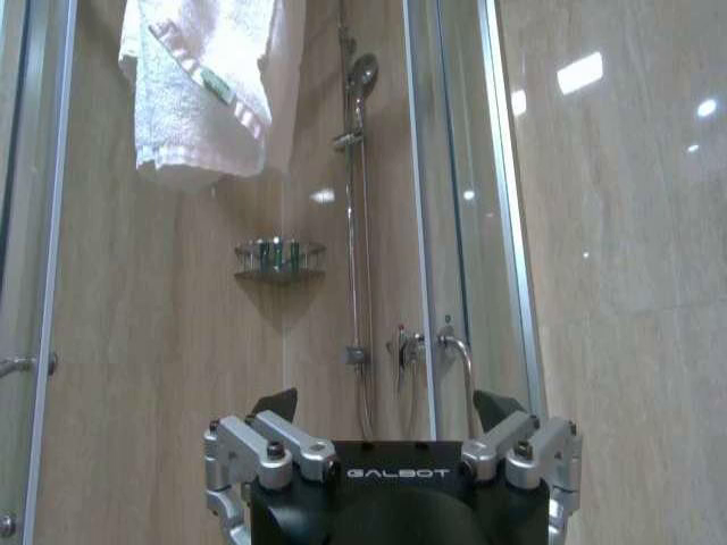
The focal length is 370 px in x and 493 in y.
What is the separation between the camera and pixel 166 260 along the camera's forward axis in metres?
1.02

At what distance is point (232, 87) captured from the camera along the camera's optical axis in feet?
1.05

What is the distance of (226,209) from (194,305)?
0.871 ft

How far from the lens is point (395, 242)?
1086 mm

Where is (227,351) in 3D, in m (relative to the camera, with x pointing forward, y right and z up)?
(1.140, -0.449, -0.177)

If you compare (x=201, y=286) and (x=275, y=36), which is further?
(x=201, y=286)

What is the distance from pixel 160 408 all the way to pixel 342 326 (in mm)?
522

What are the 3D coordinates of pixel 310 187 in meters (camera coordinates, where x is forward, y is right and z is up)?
(1.318, -0.222, 0.232)

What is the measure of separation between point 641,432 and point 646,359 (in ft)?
0.34

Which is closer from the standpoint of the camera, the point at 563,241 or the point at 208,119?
the point at 208,119

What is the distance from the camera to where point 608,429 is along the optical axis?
725 mm

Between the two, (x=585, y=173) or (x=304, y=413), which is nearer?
(x=585, y=173)

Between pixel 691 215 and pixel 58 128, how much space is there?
3.429 feet

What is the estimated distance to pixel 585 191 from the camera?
2.664 feet

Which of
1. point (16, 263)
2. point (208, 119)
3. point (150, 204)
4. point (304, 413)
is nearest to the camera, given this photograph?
point (208, 119)

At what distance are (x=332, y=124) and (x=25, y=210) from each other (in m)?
0.92

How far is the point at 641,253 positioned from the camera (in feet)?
2.42

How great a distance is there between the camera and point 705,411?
65.0cm

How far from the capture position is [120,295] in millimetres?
909

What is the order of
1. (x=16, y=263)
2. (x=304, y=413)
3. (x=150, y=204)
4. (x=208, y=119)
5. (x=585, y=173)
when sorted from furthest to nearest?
1. (x=304, y=413)
2. (x=150, y=204)
3. (x=585, y=173)
4. (x=16, y=263)
5. (x=208, y=119)

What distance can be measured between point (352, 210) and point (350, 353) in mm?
334

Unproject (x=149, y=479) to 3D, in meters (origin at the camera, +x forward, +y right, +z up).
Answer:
(0.905, -0.554, -0.380)

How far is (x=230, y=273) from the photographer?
3.882ft
